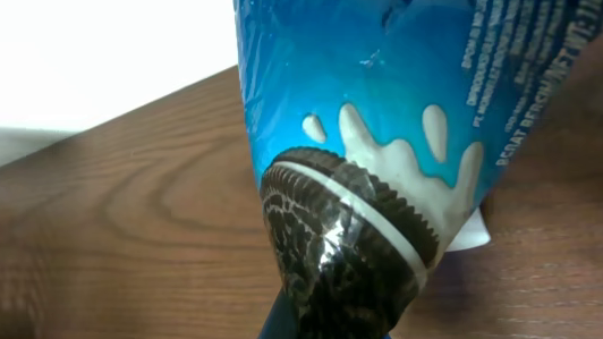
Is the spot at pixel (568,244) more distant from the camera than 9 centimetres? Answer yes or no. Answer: yes
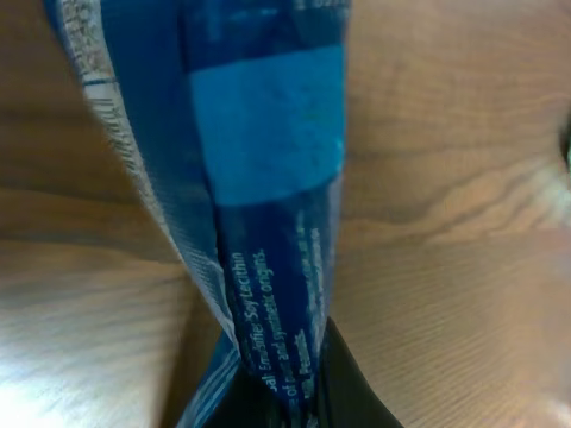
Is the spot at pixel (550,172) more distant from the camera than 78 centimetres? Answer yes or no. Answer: no
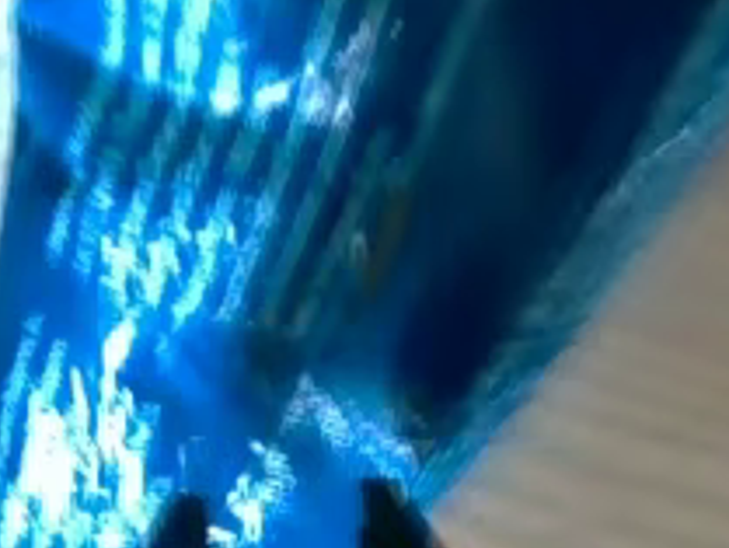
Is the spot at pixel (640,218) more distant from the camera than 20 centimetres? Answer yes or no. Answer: no
